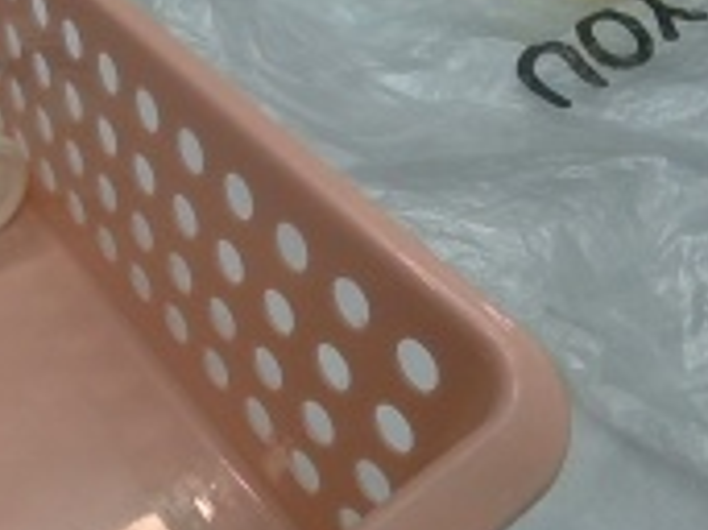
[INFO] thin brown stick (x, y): can't see any thin brown stick
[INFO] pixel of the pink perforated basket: x=333, y=362
